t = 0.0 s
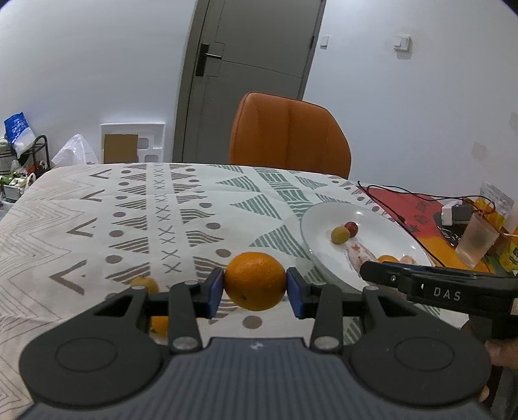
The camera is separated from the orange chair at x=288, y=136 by 0.80 m.
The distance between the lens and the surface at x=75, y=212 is 0.27 m.
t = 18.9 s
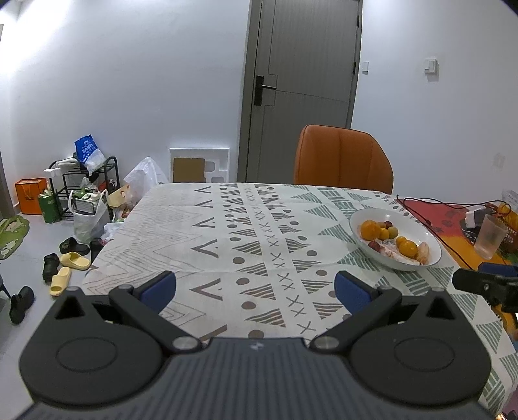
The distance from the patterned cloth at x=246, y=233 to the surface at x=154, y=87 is 1.63 m.
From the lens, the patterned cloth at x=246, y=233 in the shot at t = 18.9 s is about 0.44 m away.
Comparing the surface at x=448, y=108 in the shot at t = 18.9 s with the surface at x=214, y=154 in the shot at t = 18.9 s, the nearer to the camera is the surface at x=448, y=108 in the shot at t = 18.9 s.
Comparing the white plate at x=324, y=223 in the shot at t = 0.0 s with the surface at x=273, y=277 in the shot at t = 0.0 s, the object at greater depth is the white plate at x=324, y=223 in the shot at t = 0.0 s.
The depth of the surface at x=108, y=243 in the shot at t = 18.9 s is 0.37 m.
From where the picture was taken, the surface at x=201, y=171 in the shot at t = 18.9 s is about 1.80 m away.
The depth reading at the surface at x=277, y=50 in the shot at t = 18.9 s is 1.48 m.
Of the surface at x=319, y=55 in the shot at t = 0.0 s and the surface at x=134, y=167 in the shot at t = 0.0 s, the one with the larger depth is the surface at x=319, y=55 in the shot at t = 0.0 s.
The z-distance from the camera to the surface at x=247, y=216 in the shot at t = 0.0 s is 0.35 m.
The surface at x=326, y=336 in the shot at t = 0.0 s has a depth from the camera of 0.06 m.
